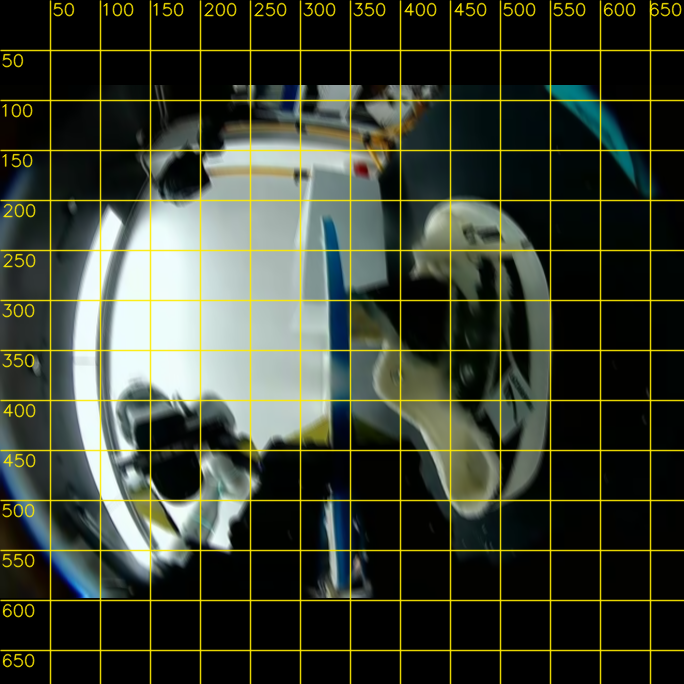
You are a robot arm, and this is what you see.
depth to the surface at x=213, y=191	1.4 meters.
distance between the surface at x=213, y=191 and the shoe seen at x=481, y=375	2.1 meters.
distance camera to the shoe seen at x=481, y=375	0.1 meters.
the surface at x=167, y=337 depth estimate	1.2 meters.
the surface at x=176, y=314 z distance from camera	1.3 meters.
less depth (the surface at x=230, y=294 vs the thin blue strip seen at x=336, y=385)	The thin blue strip seen at x=336, y=385.
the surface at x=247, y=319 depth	1.4 meters.
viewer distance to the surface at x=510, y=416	0.1 meters.
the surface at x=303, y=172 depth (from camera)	1.1 meters.
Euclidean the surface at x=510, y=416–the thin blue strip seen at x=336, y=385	0.1 meters.
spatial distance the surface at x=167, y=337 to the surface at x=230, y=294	0.6 meters.
